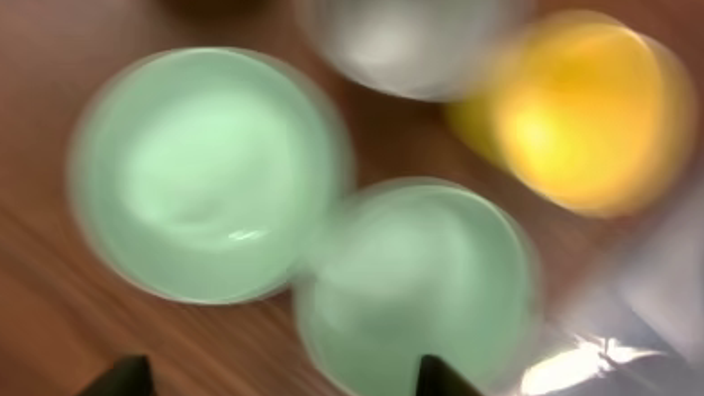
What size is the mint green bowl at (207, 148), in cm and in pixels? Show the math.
Actual size: about 14.2 cm
Edge pixels: (127, 276), (282, 64)
Size in pixels = sqrt((282 - 127)^2 + (276 - 64)^2) = 263 px
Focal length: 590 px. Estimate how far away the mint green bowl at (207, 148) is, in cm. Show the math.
Distance from the camera = focal length * actual size / size in pixels = 590 * 14.2 / 263 = 31.9 cm
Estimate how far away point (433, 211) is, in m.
0.33
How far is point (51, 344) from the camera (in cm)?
32.2
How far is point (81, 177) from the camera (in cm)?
30.7
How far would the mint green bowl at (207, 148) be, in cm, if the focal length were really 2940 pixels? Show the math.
Distance from the camera = focal length * actual size / size in pixels = 2940 * 14.2 / 263 = 158.7 cm
